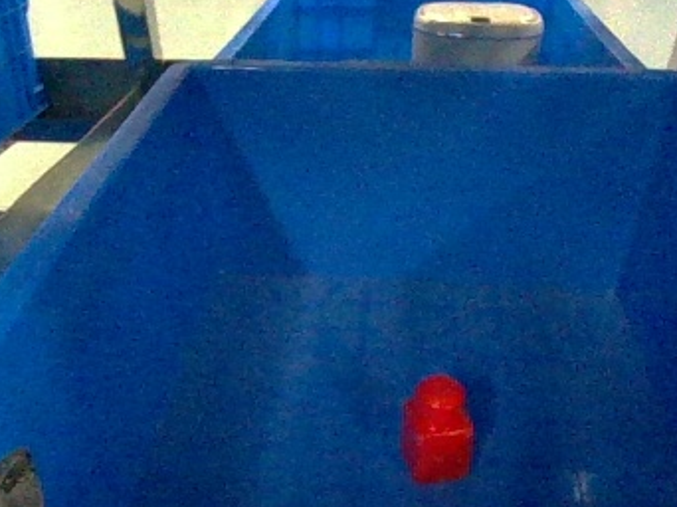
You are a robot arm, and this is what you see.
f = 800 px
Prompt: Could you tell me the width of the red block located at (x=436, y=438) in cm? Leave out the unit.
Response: 3.8

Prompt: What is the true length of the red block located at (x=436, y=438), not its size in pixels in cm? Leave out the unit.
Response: 6.3

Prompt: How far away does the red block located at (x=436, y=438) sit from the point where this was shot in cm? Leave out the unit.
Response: 43.0

